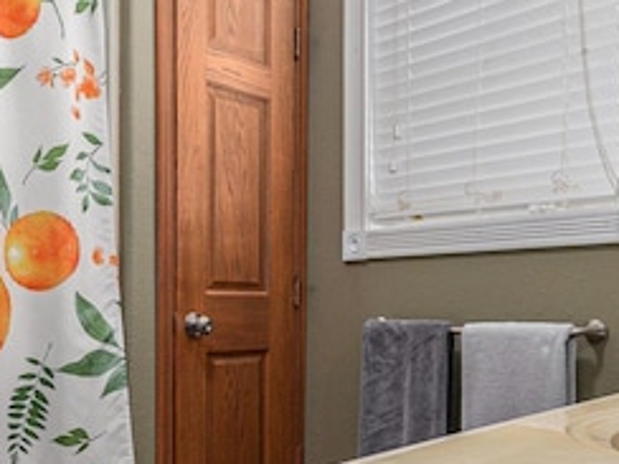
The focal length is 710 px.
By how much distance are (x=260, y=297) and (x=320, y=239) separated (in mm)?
276

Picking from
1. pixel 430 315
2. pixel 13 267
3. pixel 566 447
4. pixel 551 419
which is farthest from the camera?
pixel 430 315

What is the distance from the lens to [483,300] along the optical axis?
185 centimetres

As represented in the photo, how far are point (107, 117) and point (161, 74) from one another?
195 mm

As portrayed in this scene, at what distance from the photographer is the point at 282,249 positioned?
2.21 metres

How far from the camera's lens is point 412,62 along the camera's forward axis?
6.74 ft

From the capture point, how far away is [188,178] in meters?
1.97

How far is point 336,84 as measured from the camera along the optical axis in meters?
2.24

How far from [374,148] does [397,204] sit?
19 centimetres

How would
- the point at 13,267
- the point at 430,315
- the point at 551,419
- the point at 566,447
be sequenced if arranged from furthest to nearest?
the point at 430,315 → the point at 13,267 → the point at 551,419 → the point at 566,447

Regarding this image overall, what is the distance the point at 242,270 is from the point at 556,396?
3.10 feet

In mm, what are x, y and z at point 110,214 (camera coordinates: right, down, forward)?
(-501, -37, 1790)

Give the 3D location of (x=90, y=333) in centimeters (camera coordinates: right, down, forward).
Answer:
(-54, 25, 170)

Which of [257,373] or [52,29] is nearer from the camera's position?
[52,29]

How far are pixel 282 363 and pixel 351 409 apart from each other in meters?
0.25

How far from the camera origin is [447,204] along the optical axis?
195 cm

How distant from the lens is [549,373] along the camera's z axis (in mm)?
1582

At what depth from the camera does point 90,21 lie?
183cm

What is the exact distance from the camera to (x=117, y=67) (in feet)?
6.22

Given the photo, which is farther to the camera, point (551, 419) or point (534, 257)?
point (534, 257)

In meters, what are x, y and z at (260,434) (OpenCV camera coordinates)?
(-0.15, 0.61, 2.08)

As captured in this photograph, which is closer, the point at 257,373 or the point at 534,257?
the point at 534,257

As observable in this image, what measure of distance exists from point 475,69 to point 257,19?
68 centimetres
